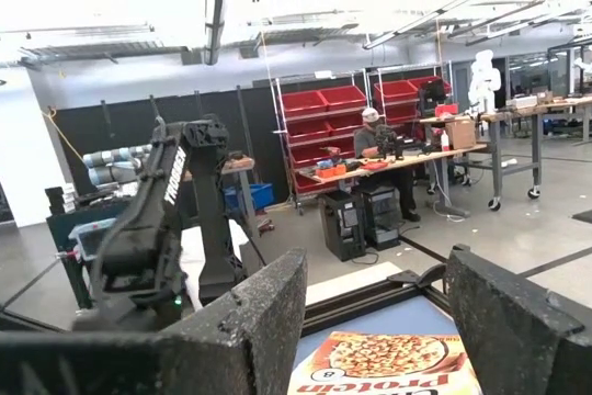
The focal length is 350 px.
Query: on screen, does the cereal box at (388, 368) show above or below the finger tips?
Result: Below
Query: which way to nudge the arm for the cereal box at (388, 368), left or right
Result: Right
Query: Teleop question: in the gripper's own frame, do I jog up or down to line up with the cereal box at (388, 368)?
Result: Down
